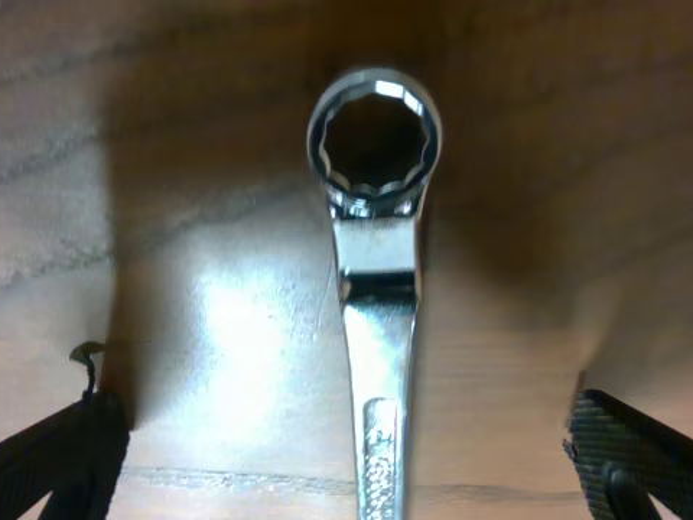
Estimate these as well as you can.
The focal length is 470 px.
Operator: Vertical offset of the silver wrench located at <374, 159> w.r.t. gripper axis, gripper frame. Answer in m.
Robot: Up 0.056 m
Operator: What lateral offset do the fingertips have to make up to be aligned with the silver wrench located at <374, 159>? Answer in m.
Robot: Right 0.005 m
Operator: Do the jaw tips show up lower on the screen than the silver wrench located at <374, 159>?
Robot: Yes
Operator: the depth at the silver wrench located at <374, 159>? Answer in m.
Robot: About 0.067 m
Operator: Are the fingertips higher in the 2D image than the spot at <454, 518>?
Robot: Yes
